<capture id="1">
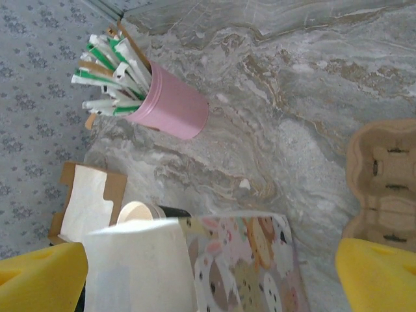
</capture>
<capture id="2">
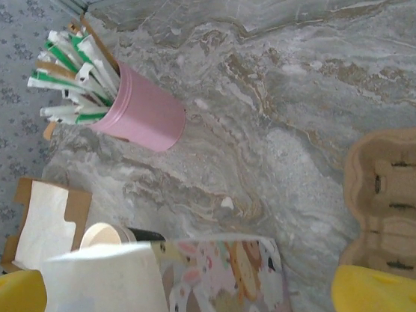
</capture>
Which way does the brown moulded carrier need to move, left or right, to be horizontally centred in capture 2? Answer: left
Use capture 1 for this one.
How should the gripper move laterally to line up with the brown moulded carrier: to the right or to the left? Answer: right
